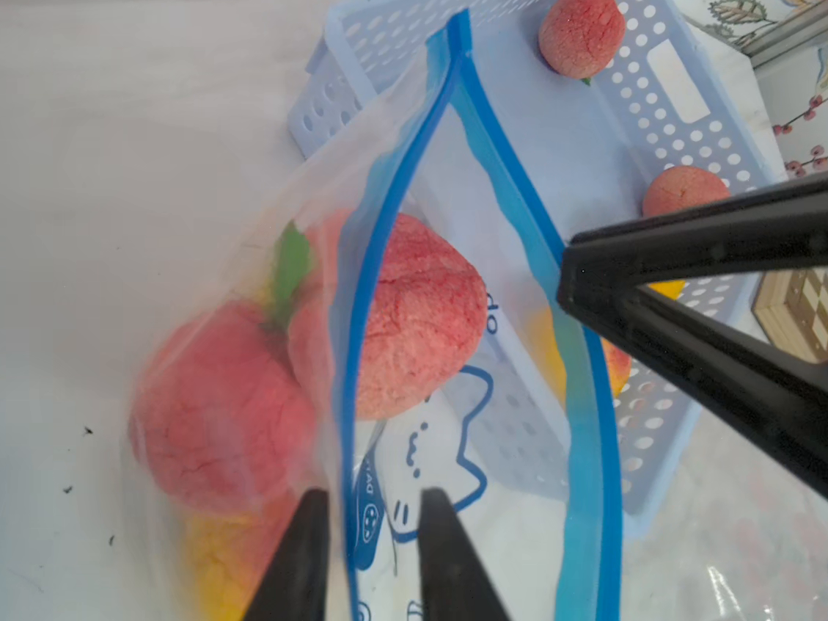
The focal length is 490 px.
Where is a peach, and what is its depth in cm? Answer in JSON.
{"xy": [584, 24], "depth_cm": 37.5}
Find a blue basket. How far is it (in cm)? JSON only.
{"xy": [598, 137], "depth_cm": 42.6}
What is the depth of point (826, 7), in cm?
66.2
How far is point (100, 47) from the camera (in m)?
0.236
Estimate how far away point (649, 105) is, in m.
0.423
